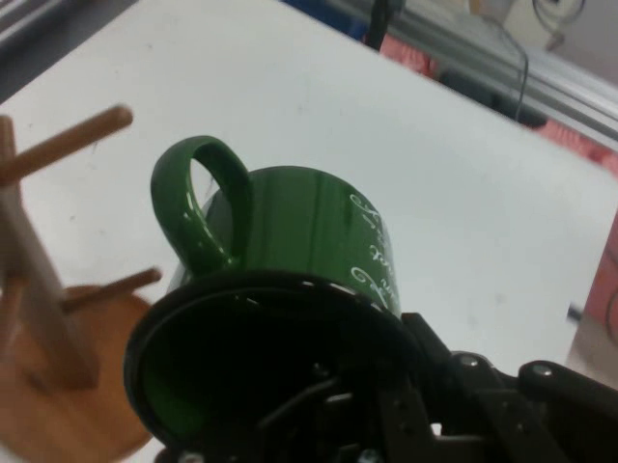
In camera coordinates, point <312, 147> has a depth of 62.6cm.
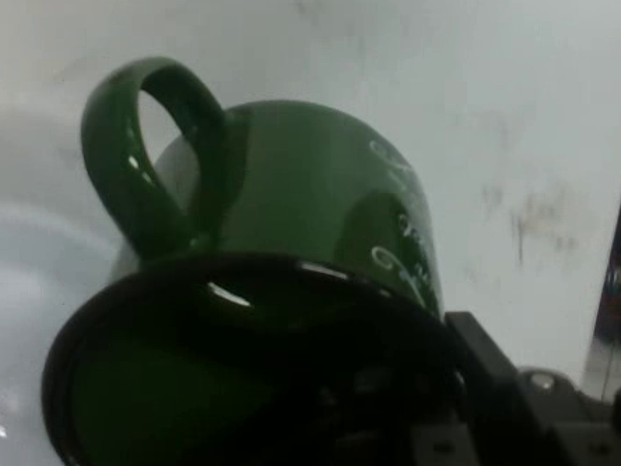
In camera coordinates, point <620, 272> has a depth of 76.9cm.
